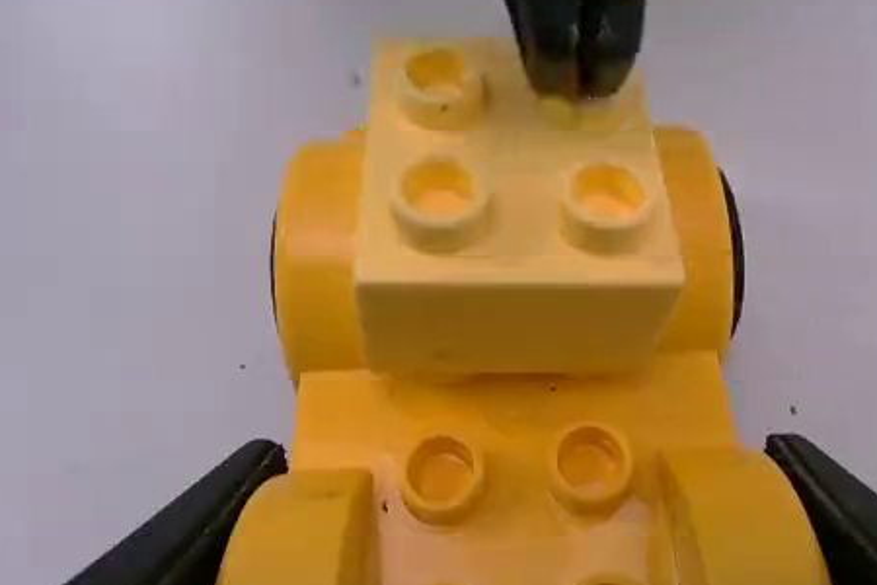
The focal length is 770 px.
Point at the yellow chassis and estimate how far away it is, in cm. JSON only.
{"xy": [517, 404], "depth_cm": 8.9}
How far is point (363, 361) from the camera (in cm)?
9.2
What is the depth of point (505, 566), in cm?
7.9
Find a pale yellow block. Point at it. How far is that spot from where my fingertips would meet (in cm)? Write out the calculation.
Where the fingertips would meet: at (534, 482), depth ≈ 9.5 cm
Pale yellow block: at (517, 322), depth ≈ 7.9 cm
Forward = object depth - fingertip depth = 7.9 - 9.5 = -1.6 cm
Right of the fingertips ≈ -0.2 cm
Down from the fingertips ≈ -2.2 cm
Straight-line distance = sqrt(forward^2 + right^2 + down^2) = sqrt((-1.6)^2 + (-0.2)^2 + (-2.2)^2) = 2.7 cm
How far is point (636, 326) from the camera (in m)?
0.081
